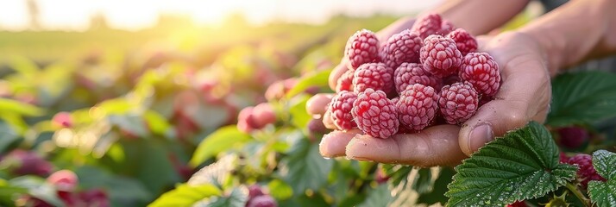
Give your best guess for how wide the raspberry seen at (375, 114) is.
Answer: The raspberry seen at (375, 114): about 27 millimetres.
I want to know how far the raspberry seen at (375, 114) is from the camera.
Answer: The camera is 530 millimetres from the raspberry seen at (375, 114).
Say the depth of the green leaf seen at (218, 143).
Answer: The camera is 809 millimetres from the green leaf seen at (218, 143).
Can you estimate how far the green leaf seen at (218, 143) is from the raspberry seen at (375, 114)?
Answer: Estimated: 299 millimetres.
